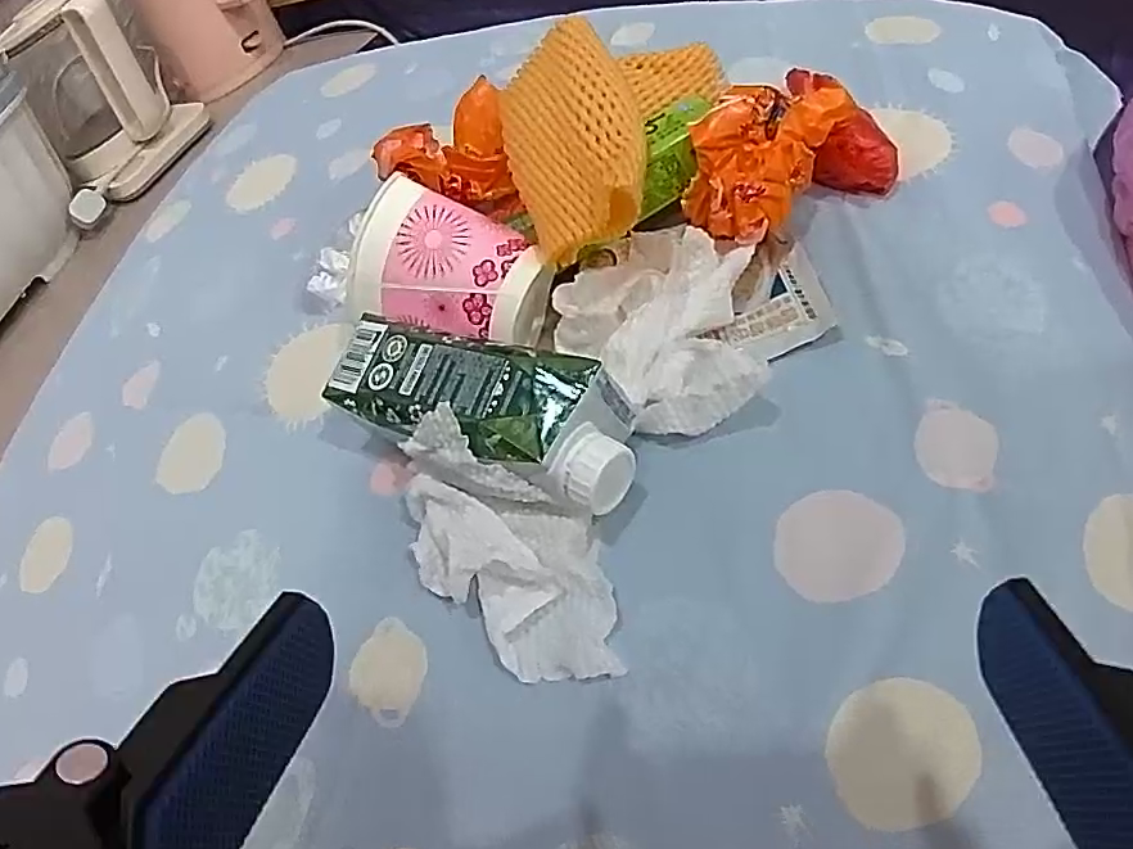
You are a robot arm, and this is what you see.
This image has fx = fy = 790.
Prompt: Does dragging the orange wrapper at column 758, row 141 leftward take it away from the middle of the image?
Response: no

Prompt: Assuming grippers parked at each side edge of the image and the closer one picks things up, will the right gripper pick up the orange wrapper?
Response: yes

